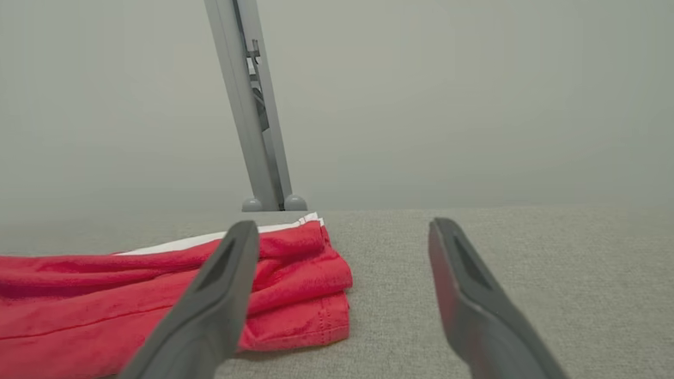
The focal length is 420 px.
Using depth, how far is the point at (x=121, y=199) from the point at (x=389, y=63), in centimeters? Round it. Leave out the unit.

56

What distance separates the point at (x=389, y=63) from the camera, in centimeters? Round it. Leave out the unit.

61

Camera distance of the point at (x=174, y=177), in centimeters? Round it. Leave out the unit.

77

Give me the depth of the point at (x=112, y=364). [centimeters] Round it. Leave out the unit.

23

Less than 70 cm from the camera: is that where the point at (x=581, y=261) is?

yes

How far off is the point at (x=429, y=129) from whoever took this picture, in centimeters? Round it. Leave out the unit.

64

